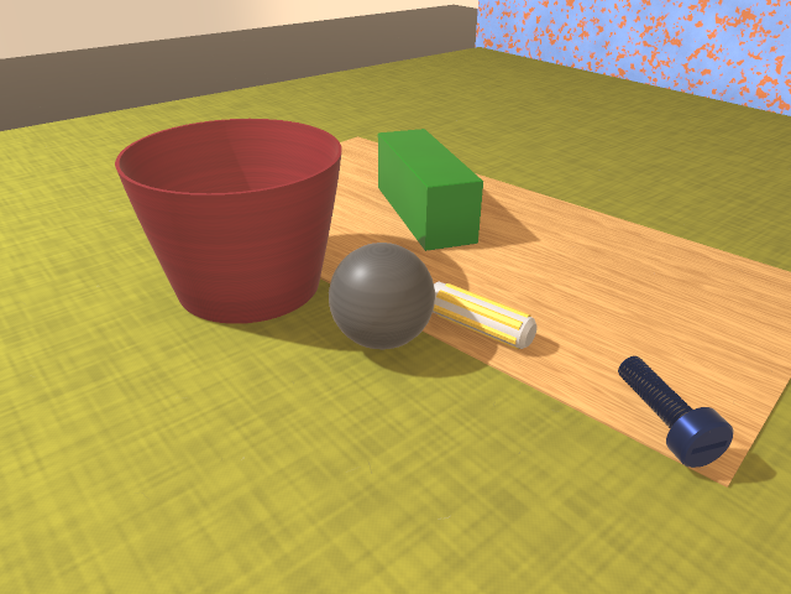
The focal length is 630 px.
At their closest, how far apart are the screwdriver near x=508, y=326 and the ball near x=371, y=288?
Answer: approximately 1 cm
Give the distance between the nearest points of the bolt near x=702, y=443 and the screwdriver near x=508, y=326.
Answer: approximately 6 cm
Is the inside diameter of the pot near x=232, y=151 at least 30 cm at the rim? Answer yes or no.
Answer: no
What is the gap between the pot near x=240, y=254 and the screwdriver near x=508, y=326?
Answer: approximately 2 cm
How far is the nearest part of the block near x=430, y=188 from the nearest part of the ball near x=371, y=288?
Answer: approximately 9 cm
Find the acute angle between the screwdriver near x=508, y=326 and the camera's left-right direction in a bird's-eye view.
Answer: approximately 37°
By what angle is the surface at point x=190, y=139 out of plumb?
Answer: approximately 9°
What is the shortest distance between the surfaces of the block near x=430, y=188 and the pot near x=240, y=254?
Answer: approximately 8 cm
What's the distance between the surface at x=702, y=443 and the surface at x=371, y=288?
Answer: approximately 19 cm
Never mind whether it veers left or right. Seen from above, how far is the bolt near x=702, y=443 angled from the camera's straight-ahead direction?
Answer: approximately 18°
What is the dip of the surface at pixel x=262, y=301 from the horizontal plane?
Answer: approximately 77°
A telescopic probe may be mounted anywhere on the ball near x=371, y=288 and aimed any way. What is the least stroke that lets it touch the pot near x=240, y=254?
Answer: approximately 3 cm
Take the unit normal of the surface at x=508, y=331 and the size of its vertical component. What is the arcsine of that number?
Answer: approximately 22°
